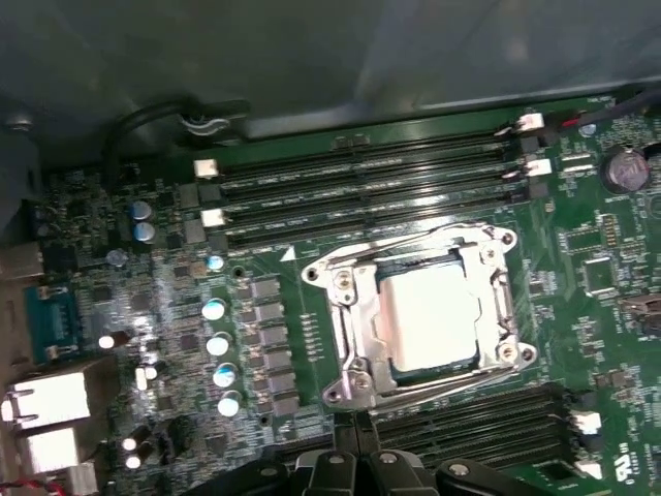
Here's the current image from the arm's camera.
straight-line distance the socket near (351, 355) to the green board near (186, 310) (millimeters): 75
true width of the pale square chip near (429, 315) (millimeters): 45
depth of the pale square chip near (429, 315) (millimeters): 181
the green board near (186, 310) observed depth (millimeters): 177
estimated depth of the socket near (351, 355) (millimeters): 180
